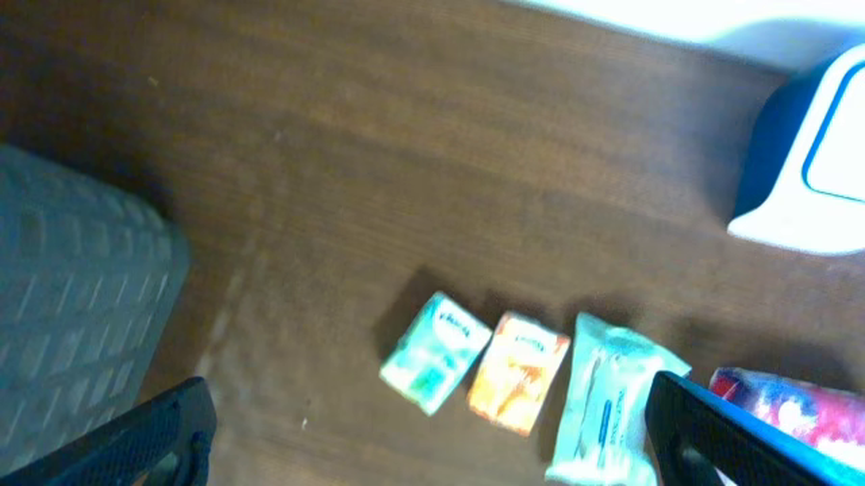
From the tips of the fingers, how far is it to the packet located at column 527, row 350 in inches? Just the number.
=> 9.8
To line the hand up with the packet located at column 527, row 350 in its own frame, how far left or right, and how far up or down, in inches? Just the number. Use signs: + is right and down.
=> (2.8, 5.7)
